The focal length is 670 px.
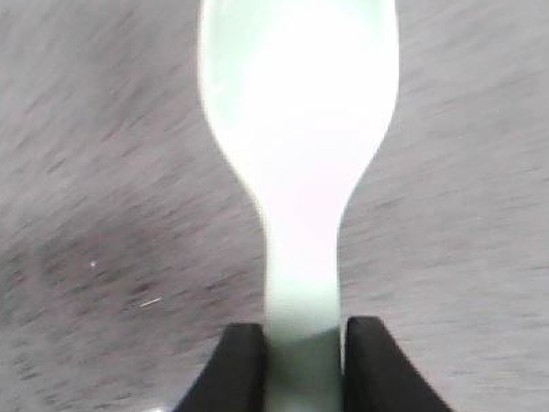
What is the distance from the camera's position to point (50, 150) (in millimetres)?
241

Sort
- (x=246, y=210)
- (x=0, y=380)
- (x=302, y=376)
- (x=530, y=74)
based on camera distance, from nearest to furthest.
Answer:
(x=302, y=376)
(x=0, y=380)
(x=246, y=210)
(x=530, y=74)

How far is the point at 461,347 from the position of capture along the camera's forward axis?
271mm

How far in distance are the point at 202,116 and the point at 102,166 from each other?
0.135 ft

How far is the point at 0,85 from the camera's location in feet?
0.784

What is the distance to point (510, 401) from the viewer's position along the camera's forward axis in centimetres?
27.3

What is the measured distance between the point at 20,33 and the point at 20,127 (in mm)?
34

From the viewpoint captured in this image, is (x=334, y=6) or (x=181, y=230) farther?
(x=181, y=230)

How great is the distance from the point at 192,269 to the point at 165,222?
2.0 cm

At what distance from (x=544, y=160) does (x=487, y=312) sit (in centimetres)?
7.1

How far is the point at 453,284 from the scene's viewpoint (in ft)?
0.892

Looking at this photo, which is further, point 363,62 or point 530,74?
point 530,74

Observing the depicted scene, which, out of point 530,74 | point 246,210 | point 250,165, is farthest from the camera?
point 530,74

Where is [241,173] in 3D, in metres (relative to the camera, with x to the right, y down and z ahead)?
(-0.007, -0.007, 0.147)

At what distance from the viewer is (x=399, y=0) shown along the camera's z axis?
0.902 ft

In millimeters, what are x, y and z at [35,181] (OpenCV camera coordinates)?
(-84, -9, 239)

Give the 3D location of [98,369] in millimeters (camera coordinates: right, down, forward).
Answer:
(-62, 57, 239)

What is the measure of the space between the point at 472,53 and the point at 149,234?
0.154 meters

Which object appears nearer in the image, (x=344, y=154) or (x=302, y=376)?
(x=302, y=376)

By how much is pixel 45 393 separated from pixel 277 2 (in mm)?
160

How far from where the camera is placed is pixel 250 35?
0.472 feet

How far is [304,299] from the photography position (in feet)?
0.391

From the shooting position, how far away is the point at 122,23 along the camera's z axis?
0.250 meters
